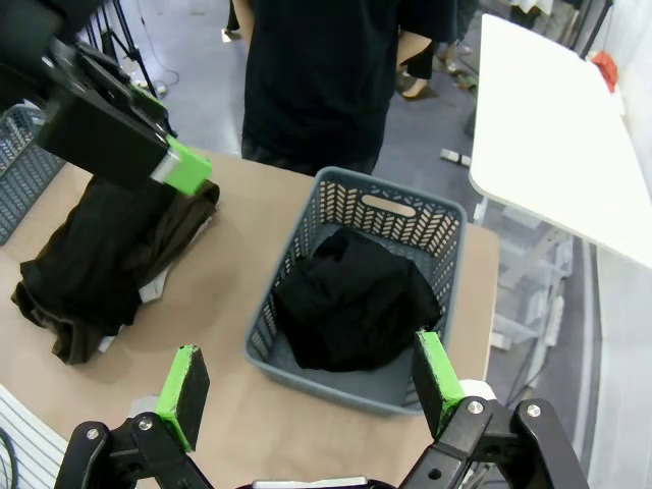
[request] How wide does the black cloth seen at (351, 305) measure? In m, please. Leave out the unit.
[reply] 0.197
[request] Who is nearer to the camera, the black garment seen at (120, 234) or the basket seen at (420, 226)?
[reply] black garment
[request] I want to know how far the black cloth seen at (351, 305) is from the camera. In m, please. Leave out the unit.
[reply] 0.429
